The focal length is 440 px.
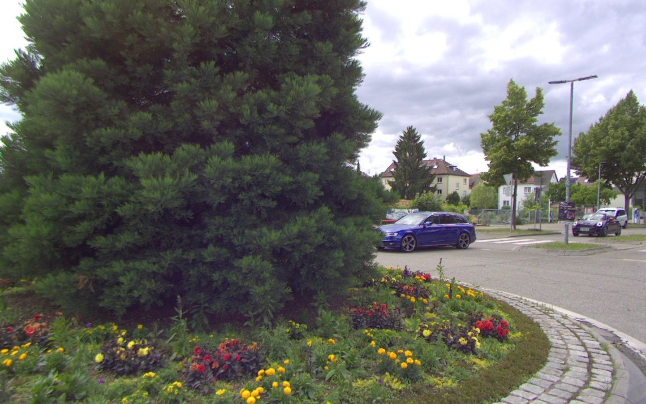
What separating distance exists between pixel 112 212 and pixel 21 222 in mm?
853

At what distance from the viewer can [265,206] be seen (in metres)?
5.20

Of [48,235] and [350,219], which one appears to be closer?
[48,235]

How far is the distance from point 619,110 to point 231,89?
5228cm

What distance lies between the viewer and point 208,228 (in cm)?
448

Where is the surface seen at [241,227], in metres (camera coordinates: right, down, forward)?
(-0.83, 0.25, 4.44)

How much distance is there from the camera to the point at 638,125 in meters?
43.9

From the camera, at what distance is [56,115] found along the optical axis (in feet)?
14.5

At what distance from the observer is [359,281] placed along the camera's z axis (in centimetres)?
710

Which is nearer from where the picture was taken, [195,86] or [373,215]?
[195,86]

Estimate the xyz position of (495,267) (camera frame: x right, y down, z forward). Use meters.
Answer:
(4.28, 1.58, 11.30)

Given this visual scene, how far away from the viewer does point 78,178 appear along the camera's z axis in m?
4.16

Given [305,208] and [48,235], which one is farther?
[305,208]

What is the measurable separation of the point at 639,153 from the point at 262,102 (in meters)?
49.3

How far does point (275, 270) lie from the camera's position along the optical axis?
482 centimetres

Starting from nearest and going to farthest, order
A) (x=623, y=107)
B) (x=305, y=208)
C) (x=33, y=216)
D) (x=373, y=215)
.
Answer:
(x=33, y=216) < (x=305, y=208) < (x=373, y=215) < (x=623, y=107)

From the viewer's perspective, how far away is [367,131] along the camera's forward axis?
6.77m

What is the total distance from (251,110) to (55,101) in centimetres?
195

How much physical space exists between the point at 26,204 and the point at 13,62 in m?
2.01

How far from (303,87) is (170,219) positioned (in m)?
2.03

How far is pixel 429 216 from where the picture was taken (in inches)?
657

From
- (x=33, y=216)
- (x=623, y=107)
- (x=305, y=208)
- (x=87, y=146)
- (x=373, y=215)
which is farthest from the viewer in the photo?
(x=623, y=107)

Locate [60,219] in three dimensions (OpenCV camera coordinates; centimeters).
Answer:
(-274, 18, 445)
